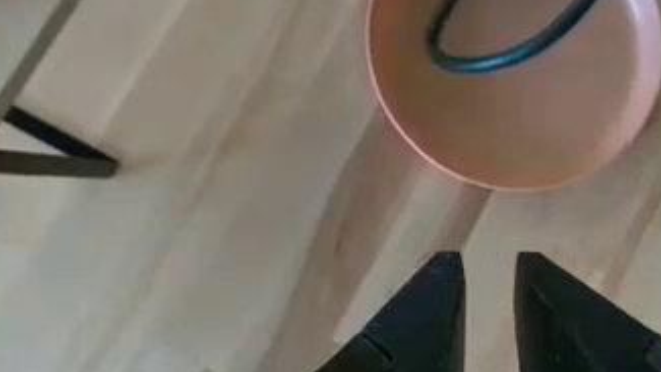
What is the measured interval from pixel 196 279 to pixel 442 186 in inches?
6.20

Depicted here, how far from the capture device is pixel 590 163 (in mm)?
396

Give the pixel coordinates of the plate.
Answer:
[515, 82]

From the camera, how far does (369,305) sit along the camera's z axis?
402 millimetres

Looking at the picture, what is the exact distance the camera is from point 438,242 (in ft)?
1.32

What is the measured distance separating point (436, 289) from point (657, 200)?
36.7 centimetres

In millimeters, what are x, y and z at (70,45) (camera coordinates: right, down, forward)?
(-154, -85, 421)

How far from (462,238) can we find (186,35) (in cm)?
21.1

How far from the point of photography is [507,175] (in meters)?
0.40

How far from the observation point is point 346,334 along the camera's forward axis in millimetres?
402

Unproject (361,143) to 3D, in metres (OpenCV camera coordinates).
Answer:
(0.020, -0.026, 0.409)

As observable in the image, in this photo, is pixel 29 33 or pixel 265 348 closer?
pixel 29 33

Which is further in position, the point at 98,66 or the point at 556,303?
the point at 98,66

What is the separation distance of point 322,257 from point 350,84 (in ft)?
0.35

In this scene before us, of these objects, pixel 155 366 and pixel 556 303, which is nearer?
pixel 556 303

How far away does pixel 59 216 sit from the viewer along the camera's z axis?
41.5 cm

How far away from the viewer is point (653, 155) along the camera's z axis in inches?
15.72

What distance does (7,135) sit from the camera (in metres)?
0.42
